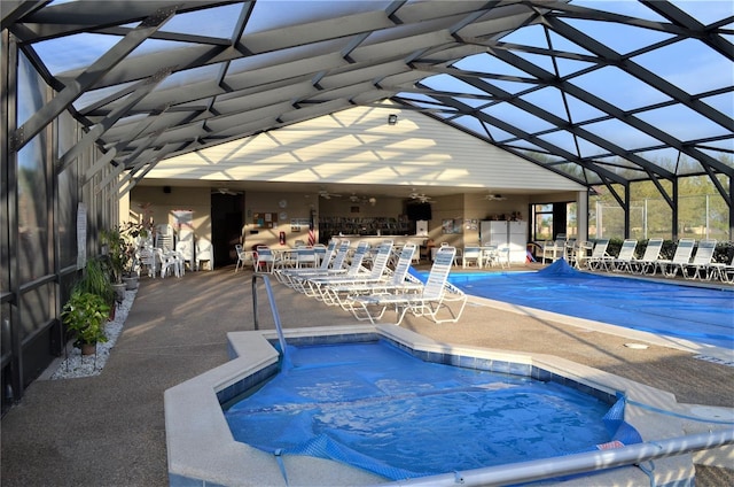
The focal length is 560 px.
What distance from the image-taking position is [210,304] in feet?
29.0

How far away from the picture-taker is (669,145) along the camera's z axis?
43.0 feet

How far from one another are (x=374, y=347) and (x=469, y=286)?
7.43 metres

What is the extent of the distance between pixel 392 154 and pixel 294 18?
34.4 feet

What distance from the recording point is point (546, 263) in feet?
62.5

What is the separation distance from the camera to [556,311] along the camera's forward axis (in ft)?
29.7

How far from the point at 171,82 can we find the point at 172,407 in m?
3.80

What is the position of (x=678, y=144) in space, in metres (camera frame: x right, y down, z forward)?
(7.20, -2.29, 13.02)

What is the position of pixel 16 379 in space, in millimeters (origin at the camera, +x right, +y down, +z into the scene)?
(-2351, 912, 3777)

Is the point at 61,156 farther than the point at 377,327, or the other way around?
the point at 377,327

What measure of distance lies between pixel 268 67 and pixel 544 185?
495 inches

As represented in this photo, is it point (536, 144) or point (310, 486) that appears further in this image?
point (536, 144)

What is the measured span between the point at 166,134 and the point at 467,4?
523 cm

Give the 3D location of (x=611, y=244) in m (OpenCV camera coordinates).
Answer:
(7.33, 0.02, 16.86)

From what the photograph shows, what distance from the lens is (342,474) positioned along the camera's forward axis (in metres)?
2.56

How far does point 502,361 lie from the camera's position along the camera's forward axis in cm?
505

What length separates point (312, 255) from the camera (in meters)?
14.4

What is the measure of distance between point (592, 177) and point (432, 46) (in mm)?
11079

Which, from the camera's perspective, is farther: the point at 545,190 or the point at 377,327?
the point at 545,190

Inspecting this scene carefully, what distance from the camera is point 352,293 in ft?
32.0

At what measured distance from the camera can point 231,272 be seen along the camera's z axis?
50.1 ft

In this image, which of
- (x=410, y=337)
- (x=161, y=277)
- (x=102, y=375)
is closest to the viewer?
(x=102, y=375)

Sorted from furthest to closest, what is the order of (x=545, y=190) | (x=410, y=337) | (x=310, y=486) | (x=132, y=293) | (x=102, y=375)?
(x=545, y=190) > (x=132, y=293) > (x=410, y=337) > (x=102, y=375) > (x=310, y=486)
